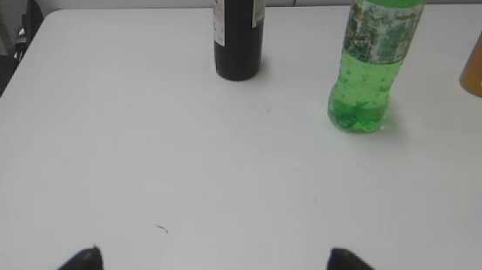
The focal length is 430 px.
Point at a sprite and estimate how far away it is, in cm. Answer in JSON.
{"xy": [373, 52], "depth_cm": 38.4}
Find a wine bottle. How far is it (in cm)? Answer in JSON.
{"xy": [239, 22], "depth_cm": 46.1}
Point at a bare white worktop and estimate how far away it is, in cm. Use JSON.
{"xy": [185, 189], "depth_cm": 40.3}
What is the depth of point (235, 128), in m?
0.457
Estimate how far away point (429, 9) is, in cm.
62.0
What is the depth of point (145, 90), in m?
0.499
